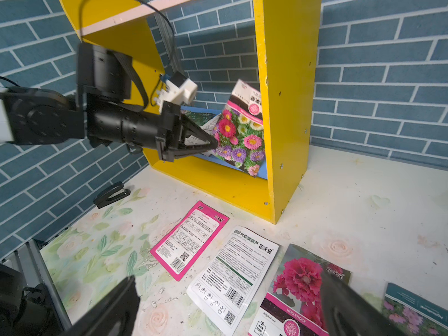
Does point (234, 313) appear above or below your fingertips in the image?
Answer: Point (234, 313) appears below the fingertips in the image.
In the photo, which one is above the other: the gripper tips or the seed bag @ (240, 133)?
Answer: In the photo, the seed bag @ (240, 133) is above the gripper tips.
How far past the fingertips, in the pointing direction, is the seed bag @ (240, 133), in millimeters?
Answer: 301 mm ahead.
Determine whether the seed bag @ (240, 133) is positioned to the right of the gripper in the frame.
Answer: Yep.
